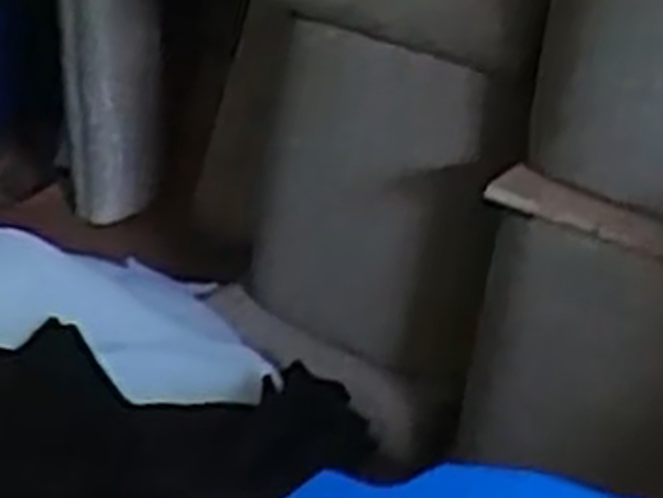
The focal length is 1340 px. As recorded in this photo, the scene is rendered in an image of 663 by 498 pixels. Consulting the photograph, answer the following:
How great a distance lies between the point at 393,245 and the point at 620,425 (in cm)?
39.8

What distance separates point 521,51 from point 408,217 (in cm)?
27.8

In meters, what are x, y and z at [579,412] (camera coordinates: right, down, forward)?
(0.331, 0.218, 1.793)

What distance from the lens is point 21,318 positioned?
186.0cm

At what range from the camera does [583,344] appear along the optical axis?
1.741 metres

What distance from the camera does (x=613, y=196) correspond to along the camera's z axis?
158.1 cm

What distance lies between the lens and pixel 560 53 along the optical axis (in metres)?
1.595

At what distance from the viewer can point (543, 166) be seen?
62.77 inches

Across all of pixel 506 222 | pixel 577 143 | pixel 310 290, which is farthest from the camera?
pixel 310 290

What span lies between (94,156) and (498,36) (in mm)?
1134

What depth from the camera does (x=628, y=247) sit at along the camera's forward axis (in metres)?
1.618

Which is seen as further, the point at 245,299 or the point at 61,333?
the point at 245,299

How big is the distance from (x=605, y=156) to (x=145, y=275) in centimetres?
82.6

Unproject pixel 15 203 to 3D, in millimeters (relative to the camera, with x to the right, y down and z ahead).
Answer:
(-590, -85, 2536)

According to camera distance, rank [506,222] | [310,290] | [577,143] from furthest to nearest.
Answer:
[310,290] → [506,222] → [577,143]

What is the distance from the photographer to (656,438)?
172.8cm

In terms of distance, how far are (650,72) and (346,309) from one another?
2.243ft

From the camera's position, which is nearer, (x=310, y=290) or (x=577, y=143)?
(x=577, y=143)

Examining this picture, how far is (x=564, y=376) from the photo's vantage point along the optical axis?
1789 mm

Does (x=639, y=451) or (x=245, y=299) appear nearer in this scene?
(x=639, y=451)

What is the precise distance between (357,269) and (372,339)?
11.0 cm

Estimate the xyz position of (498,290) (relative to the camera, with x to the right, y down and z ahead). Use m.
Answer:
(0.224, 0.055, 1.794)

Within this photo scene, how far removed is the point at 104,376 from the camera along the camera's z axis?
185.9 cm
